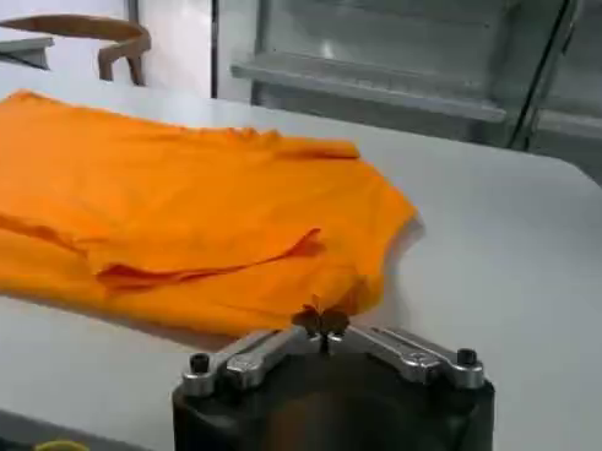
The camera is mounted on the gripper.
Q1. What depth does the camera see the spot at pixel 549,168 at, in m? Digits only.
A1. 0.599

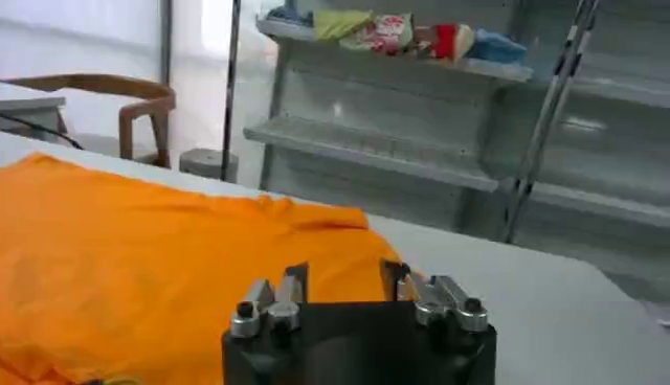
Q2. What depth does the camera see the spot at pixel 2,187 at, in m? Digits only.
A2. 0.406

